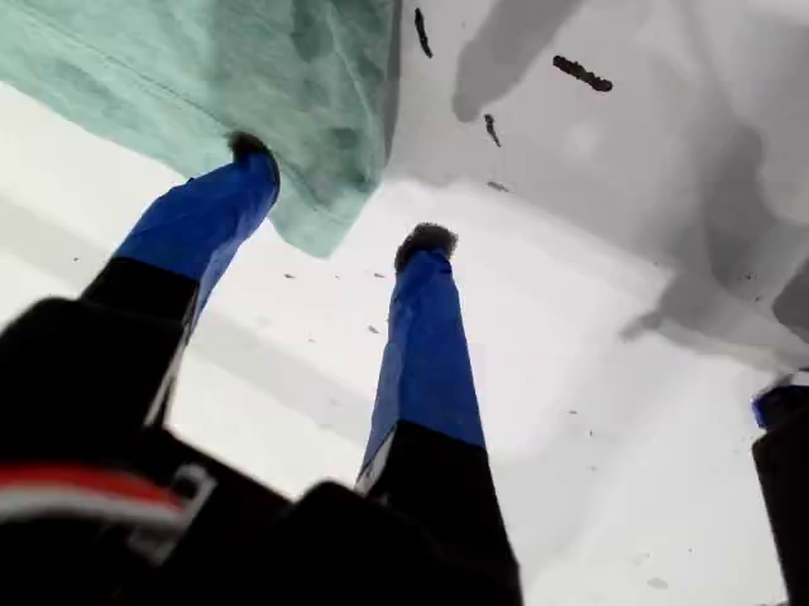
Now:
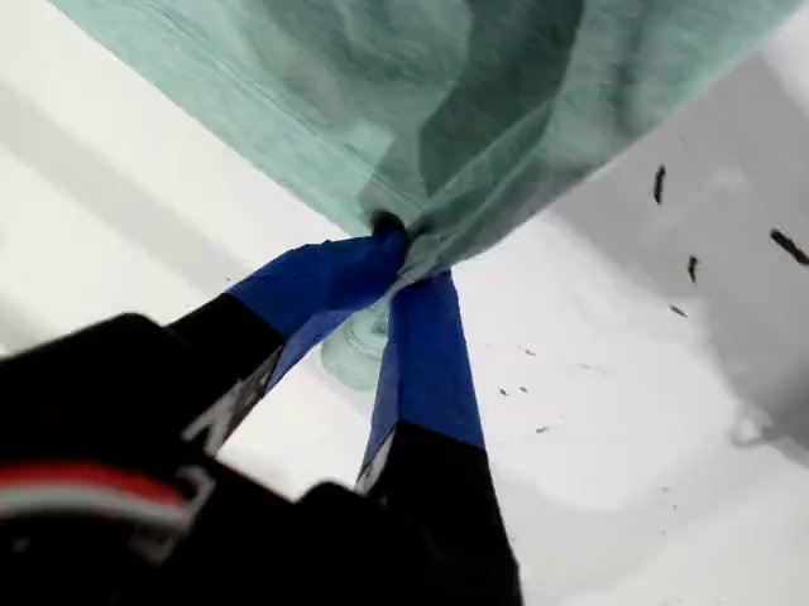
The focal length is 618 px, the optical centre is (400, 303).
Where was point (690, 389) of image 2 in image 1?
[550, 280]
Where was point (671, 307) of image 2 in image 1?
[490, 183]
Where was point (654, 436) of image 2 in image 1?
[537, 347]
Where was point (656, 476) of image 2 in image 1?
[559, 397]
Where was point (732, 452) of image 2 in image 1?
[623, 349]
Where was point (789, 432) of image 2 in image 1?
[669, 312]
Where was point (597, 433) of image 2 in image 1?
[483, 356]
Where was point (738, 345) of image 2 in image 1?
[574, 212]
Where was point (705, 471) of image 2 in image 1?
[605, 380]
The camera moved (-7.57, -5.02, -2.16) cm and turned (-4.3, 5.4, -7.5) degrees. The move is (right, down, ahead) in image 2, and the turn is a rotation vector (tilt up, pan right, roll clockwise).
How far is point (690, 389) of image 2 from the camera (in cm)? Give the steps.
Match in image 1: (550, 280)
Lens distortion: small
Corrected for the turn = (550, 280) rotated by (4.3, -5.4, 7.5) degrees = (495, 250)
Parallax in x = 495 − 690 = -195 px
Pixels from centre = 495 − 400 = 95 px
Depth = (focal length × move right − pixels from centre × move ahead) ÷ parallax = (618 × (-7.57) − 95 × (-2.16)) ÷ (-195) = (-4678.26 − (-205.2)) ÷ (-195) = -4473.06 ÷ (-195) = 22.9 cm
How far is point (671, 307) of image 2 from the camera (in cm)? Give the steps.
Match in image 1: (490, 183)
Lens distortion: small
Corrected for the turn = (490, 183) rotated by (4.3, -5.4, 7.5) degrees = (450, 145)
Parallax in x = 450 − 671 = -221 px
Pixels from centre = 450 − 400 = 50 px
Depth = (focal length × move right − pixels from centre × move ahead) ÷ parallax = (618 × (-7.57) − 50 × (-2.16)) ÷ (-221) = (-4678.26 − (-108)) ÷ (-221) = -4570.26 ÷ (-221) = 20.7 cm
